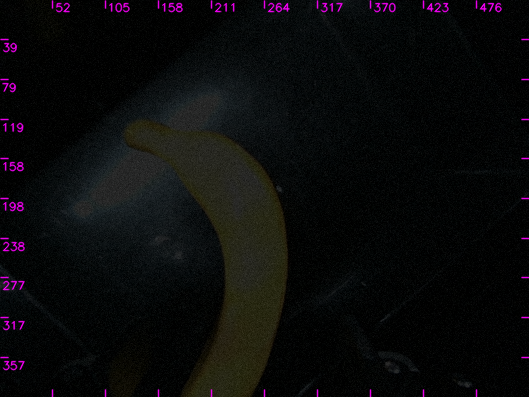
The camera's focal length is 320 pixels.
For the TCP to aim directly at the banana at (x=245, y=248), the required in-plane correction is 0.0 cm to the left and 4.0 cm up.
